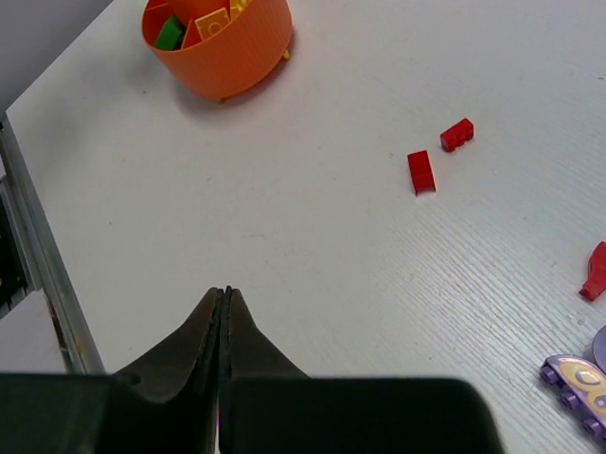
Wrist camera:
forward reach from fingertips to the bowl at 221,39 (millimeters) = 335
the bowl at 221,39 side relative to gripper (left/right) = left
